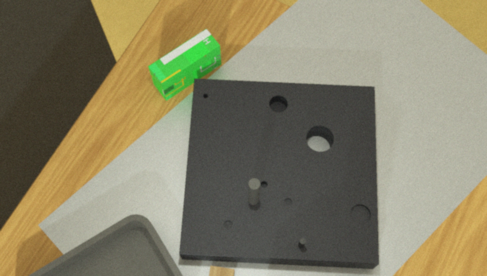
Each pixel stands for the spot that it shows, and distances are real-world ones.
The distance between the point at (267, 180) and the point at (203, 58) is 17.0 centimetres.
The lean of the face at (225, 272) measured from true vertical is 90°.
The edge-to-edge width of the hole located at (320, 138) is 3.3 centimetres.
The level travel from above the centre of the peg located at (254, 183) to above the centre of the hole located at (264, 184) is 2.2 centimetres.
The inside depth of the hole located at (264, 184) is 1.1 centimetres.
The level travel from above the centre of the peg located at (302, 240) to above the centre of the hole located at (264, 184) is 8.1 centimetres.
